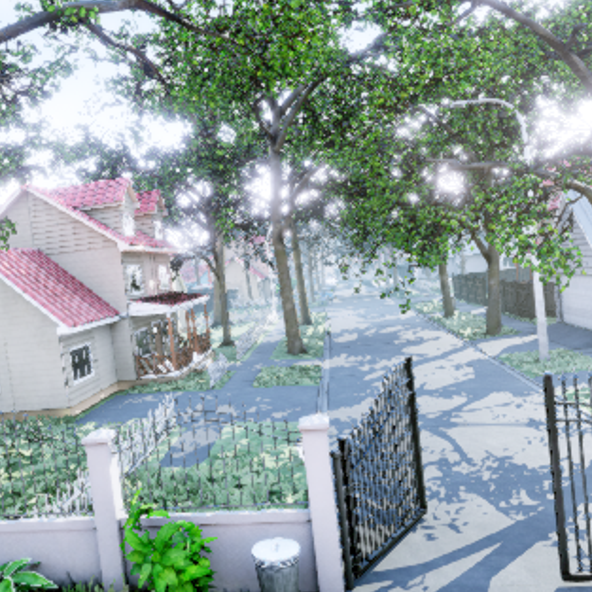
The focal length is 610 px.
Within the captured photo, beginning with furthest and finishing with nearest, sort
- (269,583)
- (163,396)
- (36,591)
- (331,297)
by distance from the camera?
1. (331,297)
2. (163,396)
3. (36,591)
4. (269,583)

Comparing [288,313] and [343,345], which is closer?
[288,313]

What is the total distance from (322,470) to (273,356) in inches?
937

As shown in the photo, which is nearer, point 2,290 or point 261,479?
point 261,479

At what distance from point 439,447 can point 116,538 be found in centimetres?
886

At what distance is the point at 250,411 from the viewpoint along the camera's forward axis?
66.5ft

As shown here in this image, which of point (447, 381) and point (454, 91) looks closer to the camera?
point (447, 381)

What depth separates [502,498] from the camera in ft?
39.2

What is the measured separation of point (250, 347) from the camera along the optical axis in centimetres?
3693

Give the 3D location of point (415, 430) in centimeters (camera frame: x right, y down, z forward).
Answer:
(205, 244, 1123)

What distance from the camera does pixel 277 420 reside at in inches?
743

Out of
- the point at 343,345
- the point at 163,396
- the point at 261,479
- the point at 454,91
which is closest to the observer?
the point at 261,479

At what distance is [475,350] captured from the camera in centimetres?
2898

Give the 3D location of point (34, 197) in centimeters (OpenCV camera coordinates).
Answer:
(-1180, -437, 2589)

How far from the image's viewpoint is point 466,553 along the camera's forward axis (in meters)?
9.91

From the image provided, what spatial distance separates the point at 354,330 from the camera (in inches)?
1644

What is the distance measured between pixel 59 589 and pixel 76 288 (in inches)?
680

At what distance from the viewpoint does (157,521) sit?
8.97m

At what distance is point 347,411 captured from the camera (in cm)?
1965

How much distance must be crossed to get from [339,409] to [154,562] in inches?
489

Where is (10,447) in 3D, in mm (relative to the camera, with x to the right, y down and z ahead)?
(-8415, 4470, 16694)

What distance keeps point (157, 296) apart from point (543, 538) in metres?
22.8

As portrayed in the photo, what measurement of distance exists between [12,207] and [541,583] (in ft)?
81.8
